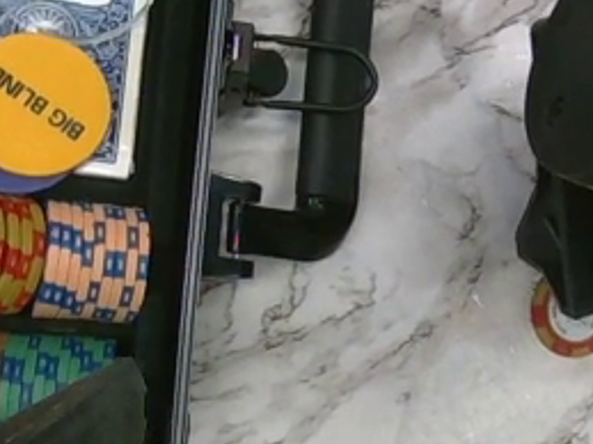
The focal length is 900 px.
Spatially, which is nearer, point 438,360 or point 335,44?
point 335,44

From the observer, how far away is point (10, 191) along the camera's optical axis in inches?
12.27

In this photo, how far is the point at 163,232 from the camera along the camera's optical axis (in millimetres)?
309

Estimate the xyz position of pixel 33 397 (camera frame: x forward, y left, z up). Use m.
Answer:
(0.292, 0.082, -0.055)

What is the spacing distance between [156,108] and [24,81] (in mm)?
43

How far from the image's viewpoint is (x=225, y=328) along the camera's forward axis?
1.149ft

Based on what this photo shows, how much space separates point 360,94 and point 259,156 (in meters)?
0.047

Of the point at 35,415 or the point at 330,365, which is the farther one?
the point at 330,365

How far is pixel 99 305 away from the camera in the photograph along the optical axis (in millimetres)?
304

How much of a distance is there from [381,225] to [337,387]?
0.222 feet

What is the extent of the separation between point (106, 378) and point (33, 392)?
162mm

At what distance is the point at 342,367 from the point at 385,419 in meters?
0.028

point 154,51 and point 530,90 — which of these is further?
point 154,51

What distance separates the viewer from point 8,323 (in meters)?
0.310

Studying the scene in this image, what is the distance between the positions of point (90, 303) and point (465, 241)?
15.4 cm

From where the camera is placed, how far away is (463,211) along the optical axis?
1.216ft

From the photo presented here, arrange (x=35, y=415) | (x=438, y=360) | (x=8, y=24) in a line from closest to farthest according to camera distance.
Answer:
(x=35, y=415) < (x=8, y=24) < (x=438, y=360)

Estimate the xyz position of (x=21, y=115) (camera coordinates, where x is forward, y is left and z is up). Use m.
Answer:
(0.311, 0.089, 0.034)

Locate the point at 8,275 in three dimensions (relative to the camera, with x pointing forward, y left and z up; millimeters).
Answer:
(298, 91, -18)

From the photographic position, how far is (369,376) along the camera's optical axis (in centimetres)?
35.8

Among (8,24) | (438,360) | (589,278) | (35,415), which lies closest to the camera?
(35,415)

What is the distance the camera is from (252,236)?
31.6 centimetres

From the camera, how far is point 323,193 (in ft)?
1.110
